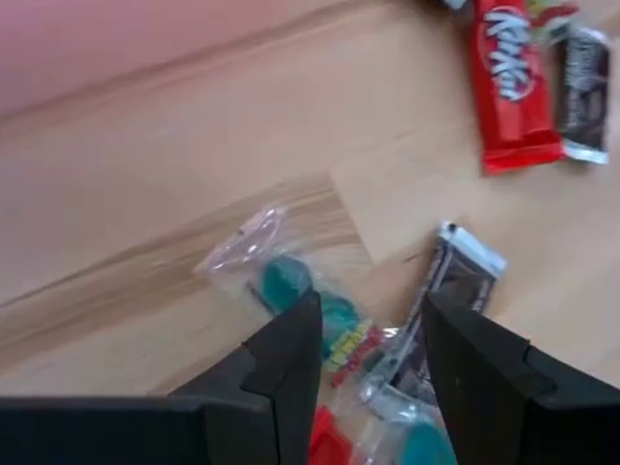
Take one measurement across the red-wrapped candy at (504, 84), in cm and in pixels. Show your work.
Physical size ≈ 3.2 cm
Edges: (474, 88), (546, 79)
Apparent size = sqrt((546 - 474)^2 + (88 - 79)^2) = 73 px
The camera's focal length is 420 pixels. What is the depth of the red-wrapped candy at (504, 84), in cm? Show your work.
Depth = focal length * physical size / apparent size = 420 * 3.2 / 73 = 18.4 cm
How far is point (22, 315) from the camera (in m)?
0.126
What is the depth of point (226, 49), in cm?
15.6
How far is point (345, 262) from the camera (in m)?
0.159
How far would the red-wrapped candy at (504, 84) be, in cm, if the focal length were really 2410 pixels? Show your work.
Depth = focal length * physical size / apparent size = 2410 * 3.2 / 73 = 105.6 cm
